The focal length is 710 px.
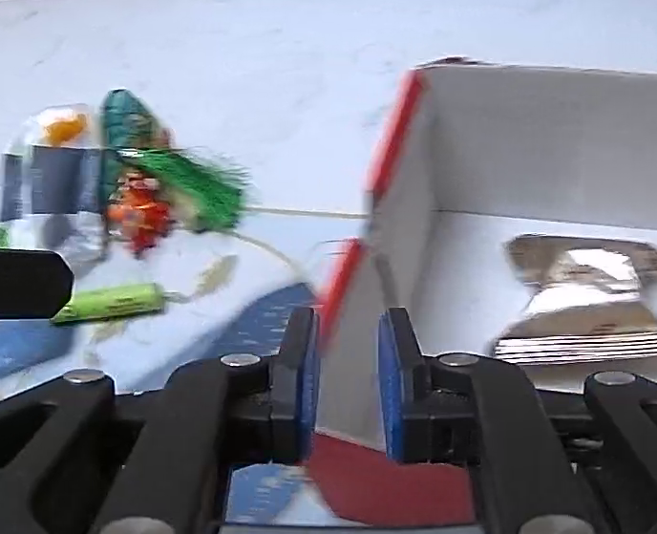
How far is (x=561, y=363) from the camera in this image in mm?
342

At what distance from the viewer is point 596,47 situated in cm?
51.0

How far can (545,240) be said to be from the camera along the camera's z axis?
15.14 inches

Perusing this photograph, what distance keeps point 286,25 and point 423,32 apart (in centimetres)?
12.7

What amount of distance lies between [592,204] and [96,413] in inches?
14.13

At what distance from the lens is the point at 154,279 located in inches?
17.65

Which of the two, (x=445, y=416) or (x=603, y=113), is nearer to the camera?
(x=445, y=416)

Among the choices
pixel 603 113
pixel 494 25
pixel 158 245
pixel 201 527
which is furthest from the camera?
pixel 494 25

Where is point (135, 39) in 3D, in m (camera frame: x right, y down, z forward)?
(-0.189, -0.215, 0.648)

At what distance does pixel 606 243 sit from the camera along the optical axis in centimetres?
34.7

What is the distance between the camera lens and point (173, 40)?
2.066ft

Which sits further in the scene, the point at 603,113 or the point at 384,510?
the point at 603,113

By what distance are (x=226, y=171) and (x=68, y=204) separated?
0.114 meters

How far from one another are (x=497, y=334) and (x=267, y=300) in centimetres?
13.4

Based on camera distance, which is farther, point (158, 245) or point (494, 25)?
point (494, 25)

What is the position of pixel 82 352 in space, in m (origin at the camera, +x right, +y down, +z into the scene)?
(-0.150, 0.055, 0.420)

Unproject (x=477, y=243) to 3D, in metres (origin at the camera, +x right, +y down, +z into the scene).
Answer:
(0.087, -0.013, 0.414)

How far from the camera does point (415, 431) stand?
94 millimetres

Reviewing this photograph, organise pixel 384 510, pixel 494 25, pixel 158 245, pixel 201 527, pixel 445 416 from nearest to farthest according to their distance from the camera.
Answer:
pixel 201 527
pixel 445 416
pixel 384 510
pixel 158 245
pixel 494 25

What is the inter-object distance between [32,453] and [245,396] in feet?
0.107

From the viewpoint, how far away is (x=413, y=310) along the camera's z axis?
0.393m

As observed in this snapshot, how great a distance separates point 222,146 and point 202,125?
0.112 feet

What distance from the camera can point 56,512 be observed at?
0.069m
